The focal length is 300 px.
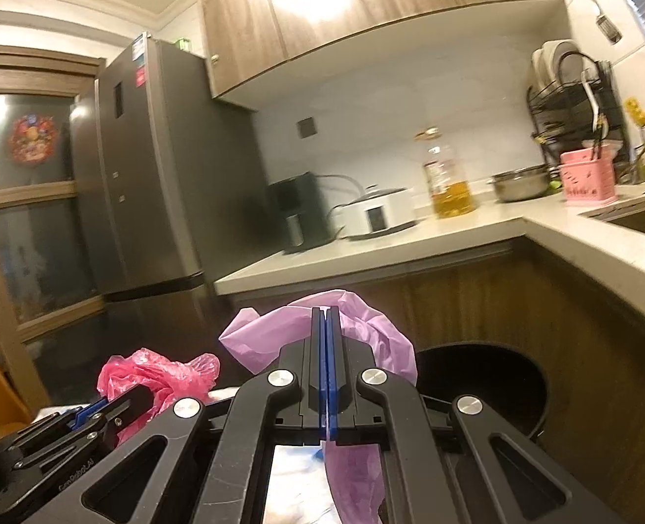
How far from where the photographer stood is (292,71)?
1.064m

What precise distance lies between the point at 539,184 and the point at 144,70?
4.819ft

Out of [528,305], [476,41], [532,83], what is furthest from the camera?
[476,41]

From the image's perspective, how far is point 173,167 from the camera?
89.7cm

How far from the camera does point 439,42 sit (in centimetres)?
98.9

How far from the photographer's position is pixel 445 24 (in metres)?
0.824

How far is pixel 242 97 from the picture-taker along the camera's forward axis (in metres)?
1.184

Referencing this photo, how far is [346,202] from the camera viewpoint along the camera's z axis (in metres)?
1.354

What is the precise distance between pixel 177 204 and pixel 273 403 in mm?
969

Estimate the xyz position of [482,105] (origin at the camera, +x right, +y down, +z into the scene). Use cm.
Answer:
(69.5, -66.6, 106.1)

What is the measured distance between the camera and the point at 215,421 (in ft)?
0.239

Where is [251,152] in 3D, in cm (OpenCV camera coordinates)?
(-34.2, -52.3, 136.6)

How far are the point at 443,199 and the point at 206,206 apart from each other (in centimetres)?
85.6

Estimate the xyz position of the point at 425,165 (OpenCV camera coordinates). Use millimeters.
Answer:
(380, -349, 1034)

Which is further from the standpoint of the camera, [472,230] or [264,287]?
[264,287]

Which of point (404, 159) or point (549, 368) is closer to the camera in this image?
point (549, 368)

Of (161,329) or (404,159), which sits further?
(404,159)

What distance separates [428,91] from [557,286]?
3.300 ft

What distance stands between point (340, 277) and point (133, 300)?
83.2 centimetres

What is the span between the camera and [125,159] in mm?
893

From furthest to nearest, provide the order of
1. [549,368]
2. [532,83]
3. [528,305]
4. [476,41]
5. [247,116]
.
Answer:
1. [247,116]
2. [476,41]
3. [532,83]
4. [528,305]
5. [549,368]

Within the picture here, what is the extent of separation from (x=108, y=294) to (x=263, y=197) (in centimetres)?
87.9

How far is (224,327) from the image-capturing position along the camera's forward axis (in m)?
1.005
